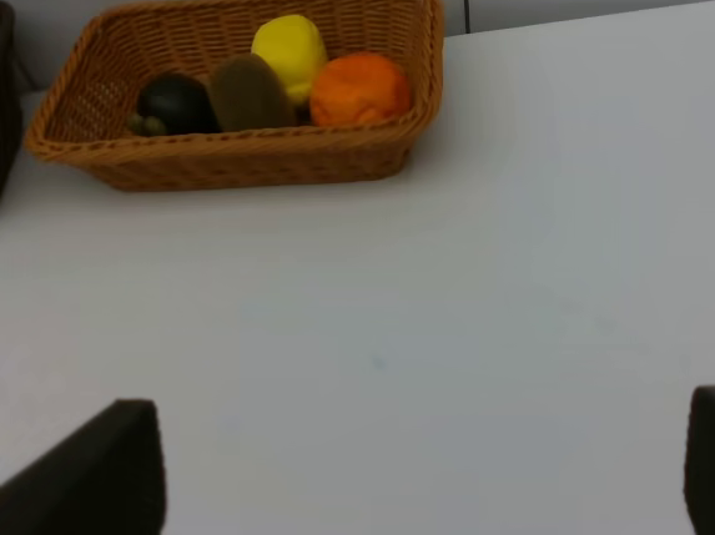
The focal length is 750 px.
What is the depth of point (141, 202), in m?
0.558
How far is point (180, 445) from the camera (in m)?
0.424
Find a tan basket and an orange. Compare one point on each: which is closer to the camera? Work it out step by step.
Tan basket: pixel (137, 41), depth ≈ 64.5 cm
Orange: pixel (362, 86), depth ≈ 51.7 cm
Comparison: 51.7 < 64.5
Closer to the camera: orange
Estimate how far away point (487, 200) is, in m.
0.516
